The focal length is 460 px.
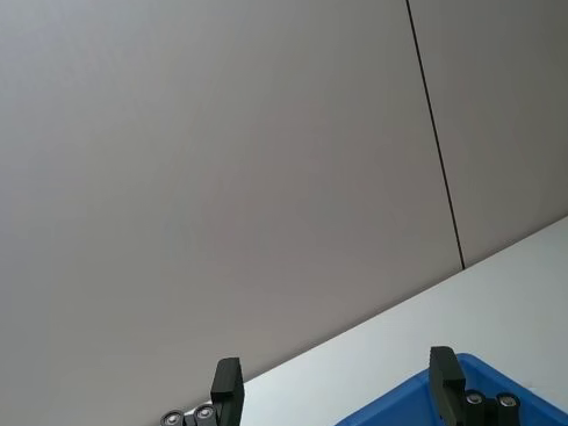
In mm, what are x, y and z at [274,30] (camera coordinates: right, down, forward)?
(-10, -210, 528)

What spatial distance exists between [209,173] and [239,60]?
0.434 feet

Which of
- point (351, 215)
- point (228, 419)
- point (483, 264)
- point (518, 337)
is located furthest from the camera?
point (483, 264)

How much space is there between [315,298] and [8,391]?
36.0cm

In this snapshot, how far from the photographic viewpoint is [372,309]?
0.638m

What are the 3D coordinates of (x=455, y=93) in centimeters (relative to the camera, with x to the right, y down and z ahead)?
(23.9, -16.6, 62.1)

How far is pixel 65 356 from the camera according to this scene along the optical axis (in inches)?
20.29

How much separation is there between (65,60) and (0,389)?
351 millimetres

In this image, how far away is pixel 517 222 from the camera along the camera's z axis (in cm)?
70.0

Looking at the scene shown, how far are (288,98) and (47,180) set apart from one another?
0.908ft

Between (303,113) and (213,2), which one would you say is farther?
(303,113)

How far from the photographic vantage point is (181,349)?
55.7cm

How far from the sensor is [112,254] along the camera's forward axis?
0.513 meters

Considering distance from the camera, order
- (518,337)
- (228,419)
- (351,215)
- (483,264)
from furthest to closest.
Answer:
1. (483,264)
2. (351,215)
3. (518,337)
4. (228,419)

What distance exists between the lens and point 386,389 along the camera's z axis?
48.9cm

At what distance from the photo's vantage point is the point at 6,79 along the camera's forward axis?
455 mm

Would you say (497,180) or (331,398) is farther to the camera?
(497,180)

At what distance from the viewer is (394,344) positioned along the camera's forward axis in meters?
0.557

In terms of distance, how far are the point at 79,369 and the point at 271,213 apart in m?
0.279

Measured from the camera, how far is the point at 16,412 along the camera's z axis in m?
0.508

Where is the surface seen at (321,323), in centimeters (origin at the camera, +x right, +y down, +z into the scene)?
(5.1, 14.9, 61.5)

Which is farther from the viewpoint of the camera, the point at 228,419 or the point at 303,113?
the point at 303,113

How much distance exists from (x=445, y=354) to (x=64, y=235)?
435mm
